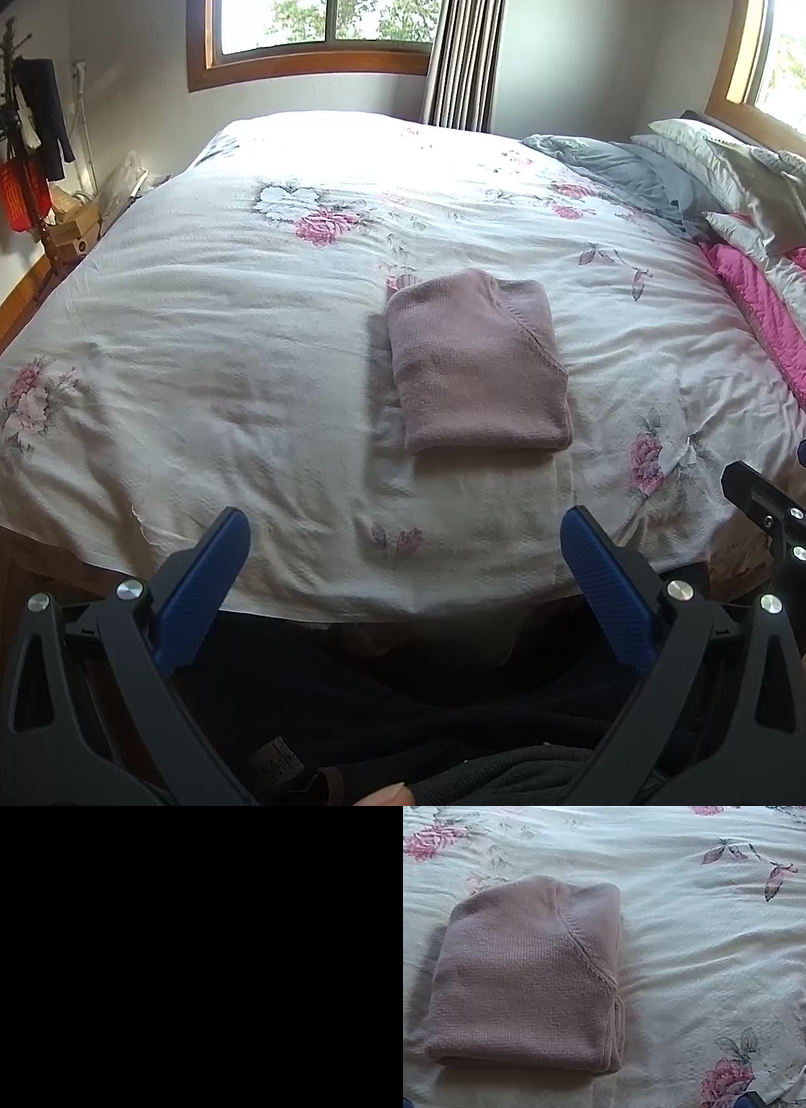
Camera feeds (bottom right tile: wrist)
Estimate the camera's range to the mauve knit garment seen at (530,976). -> 0.430 metres
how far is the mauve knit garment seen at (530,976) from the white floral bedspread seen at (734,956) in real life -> 0.273 metres
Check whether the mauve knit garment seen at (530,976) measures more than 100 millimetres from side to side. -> yes
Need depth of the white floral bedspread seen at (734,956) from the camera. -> 0.495 metres
